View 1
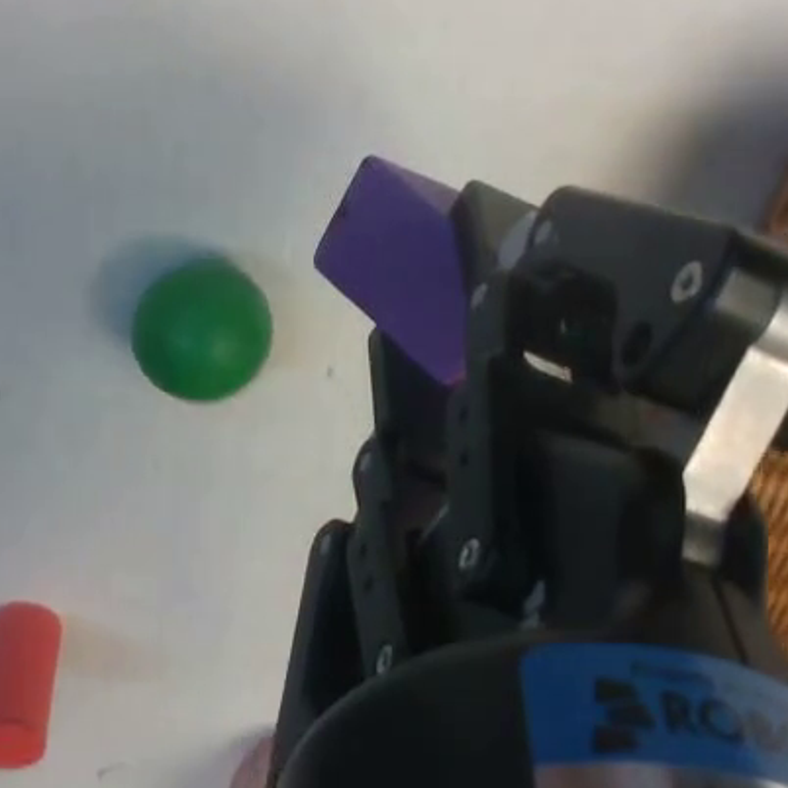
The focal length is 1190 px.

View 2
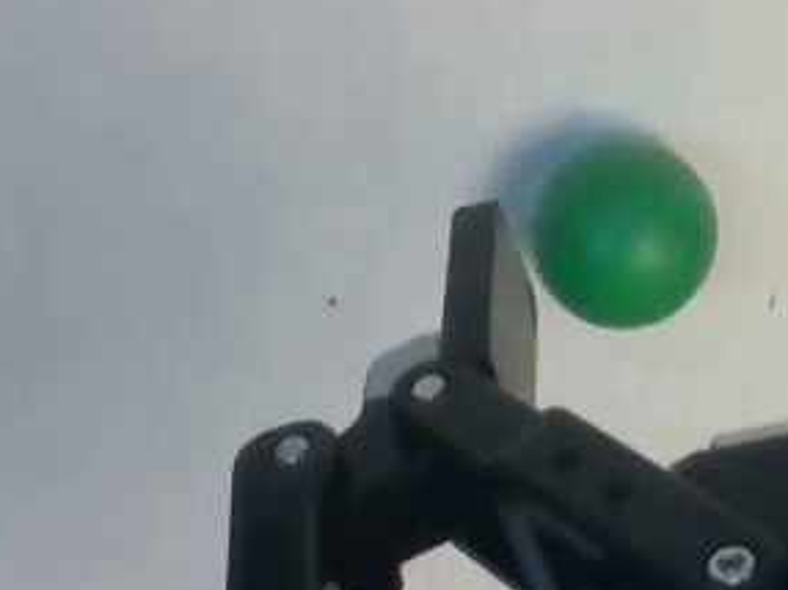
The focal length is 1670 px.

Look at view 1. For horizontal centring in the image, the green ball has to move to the right.
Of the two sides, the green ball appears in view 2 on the right.
